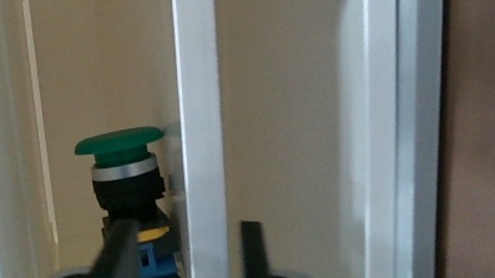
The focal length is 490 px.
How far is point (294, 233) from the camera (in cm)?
26.6
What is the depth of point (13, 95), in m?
0.180
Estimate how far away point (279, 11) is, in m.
0.258
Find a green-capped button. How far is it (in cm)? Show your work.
Position in the image: (120, 151)
Edges: (116, 130), (123, 165)
Apparent size = √((123 − 116)² + (165 − 130)²) = 36 px
Actual size ≈ 1.7 cm
Distance from the camera = focal length × actual size / apparent size = 490 × 1.7 / 36 = 23.1 cm
